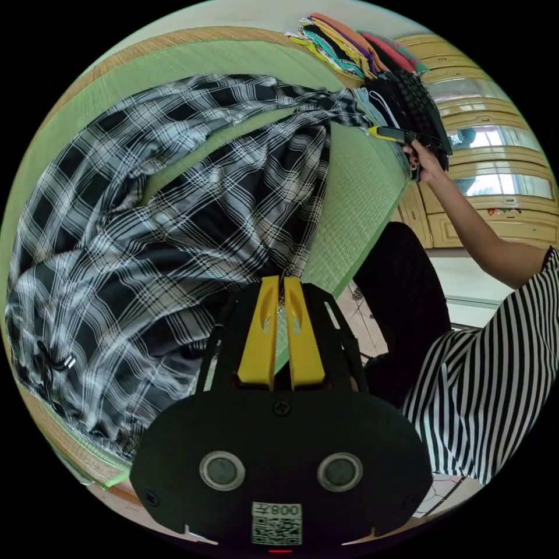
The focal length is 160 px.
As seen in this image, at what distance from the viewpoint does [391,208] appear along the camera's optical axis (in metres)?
0.30

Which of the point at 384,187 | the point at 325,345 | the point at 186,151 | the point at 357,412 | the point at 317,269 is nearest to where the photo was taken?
the point at 357,412

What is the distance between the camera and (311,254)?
203 millimetres

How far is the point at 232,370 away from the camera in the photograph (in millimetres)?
63

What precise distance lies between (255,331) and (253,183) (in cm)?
14.3

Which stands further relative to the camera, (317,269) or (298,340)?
(317,269)

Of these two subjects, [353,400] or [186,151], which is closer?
[353,400]

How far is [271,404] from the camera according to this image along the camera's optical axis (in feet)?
0.15

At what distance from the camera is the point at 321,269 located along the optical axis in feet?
0.69

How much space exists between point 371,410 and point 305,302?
0.220 feet

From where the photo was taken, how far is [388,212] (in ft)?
0.97

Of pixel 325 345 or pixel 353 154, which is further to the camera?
pixel 353 154

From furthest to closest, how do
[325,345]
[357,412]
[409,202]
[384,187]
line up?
[409,202] > [384,187] > [325,345] > [357,412]

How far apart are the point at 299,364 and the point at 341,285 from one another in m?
0.18

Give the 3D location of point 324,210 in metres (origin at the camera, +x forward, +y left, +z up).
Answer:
(0.212, -0.061, 0.104)

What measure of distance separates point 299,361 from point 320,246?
171mm

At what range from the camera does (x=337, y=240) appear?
0.22m

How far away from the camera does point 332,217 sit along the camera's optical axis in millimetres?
220

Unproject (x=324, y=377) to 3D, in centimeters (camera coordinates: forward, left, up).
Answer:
(6.2, -1.9, -4.0)

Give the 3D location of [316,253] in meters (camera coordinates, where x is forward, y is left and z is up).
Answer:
(0.207, -0.046, 0.041)

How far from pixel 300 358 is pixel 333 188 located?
9.69 inches

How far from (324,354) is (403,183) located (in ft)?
1.78

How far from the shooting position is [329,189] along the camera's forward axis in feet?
0.71
